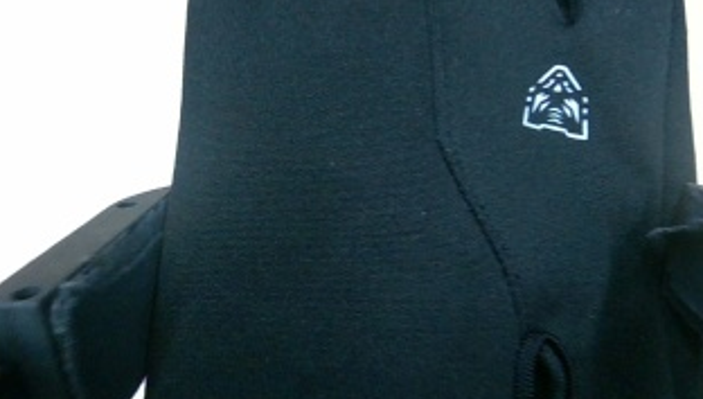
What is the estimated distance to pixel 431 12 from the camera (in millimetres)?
92

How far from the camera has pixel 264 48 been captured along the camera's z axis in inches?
3.61

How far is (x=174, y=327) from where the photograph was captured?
0.268 feet

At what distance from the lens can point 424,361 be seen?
7.8 centimetres

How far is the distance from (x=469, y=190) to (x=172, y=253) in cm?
5.2

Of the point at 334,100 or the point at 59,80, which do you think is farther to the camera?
the point at 59,80

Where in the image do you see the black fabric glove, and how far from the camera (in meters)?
(422, 222), 0.082 meters

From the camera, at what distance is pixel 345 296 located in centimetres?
8.0

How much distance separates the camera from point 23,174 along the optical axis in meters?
0.106

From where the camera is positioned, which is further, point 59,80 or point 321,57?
point 59,80

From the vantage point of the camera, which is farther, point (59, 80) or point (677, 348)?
point (59, 80)

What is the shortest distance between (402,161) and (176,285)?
1.70 inches

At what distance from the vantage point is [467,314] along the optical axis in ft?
0.260

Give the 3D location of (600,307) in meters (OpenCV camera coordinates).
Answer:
(0.044, 0.019, 0.083)

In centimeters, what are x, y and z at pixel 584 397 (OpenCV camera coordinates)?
(4.0, 3.4, 7.9)

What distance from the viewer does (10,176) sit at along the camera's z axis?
10.6cm

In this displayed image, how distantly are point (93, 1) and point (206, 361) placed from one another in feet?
0.289

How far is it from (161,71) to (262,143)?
0.135 ft
